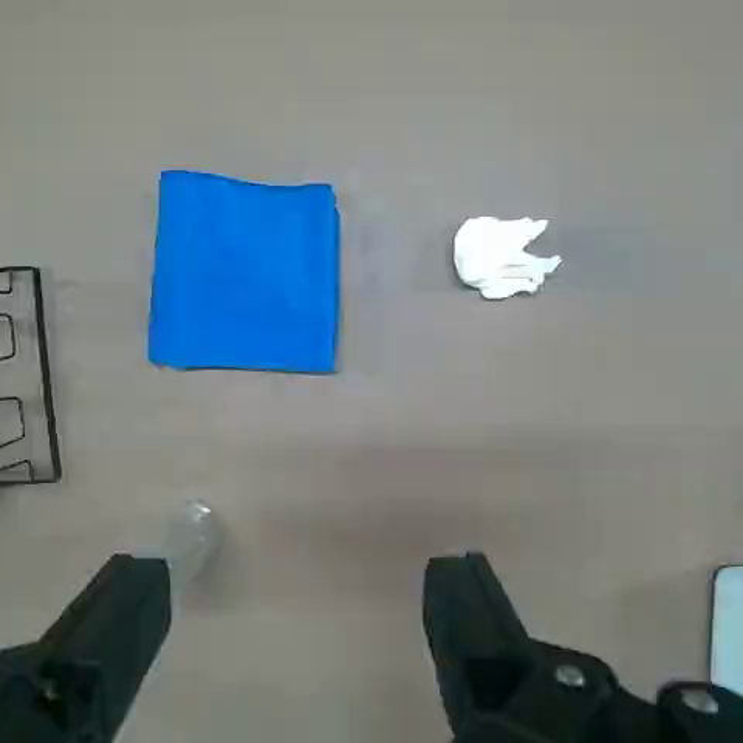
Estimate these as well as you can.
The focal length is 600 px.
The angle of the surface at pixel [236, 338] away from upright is 87°.
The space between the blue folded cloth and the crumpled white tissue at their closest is 11 cm.
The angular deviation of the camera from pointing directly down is 4°.
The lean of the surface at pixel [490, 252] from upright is 84°.
